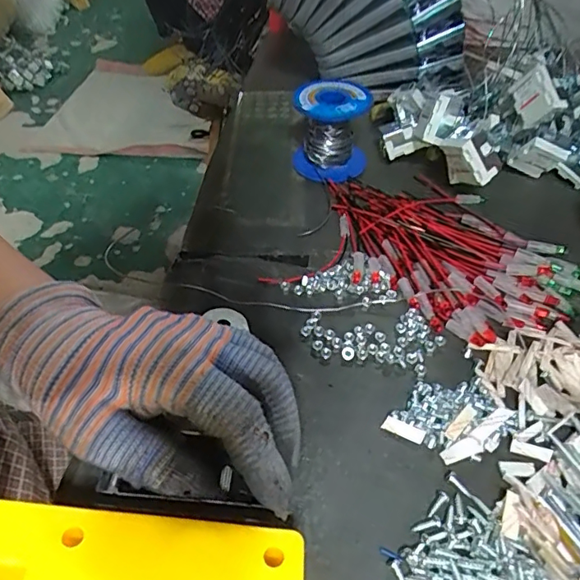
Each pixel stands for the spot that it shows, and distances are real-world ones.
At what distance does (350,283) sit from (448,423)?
0.114 m

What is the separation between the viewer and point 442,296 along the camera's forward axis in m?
0.326

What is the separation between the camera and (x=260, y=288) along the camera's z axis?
1.121ft

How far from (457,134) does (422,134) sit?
34 millimetres

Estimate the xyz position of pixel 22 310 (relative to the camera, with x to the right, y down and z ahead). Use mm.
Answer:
(-120, 9, 229)

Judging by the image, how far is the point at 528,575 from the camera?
21.7 centimetres

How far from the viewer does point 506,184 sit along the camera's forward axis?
44.3 cm

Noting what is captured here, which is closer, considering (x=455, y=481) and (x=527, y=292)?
(x=455, y=481)

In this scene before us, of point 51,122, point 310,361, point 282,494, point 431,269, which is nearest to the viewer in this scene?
point 282,494

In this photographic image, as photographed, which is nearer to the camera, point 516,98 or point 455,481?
point 455,481

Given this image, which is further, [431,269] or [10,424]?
[10,424]

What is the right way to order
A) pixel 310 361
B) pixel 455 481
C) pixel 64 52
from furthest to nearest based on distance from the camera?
pixel 64 52 > pixel 310 361 > pixel 455 481

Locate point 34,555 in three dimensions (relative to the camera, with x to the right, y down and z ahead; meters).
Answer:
(-0.091, 0.095, 0.183)

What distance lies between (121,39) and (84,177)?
106.4 centimetres

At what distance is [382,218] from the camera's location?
0.378 meters

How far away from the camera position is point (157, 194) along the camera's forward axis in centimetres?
169.8

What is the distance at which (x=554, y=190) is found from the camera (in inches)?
17.16

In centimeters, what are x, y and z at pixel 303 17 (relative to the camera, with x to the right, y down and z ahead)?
(1.2, -24.3, 45.4)

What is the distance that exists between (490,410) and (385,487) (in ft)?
0.243

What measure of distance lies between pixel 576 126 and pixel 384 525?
378 mm

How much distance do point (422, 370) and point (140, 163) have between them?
1.682 meters

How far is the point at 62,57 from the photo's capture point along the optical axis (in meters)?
2.184

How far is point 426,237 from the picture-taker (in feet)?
1.188
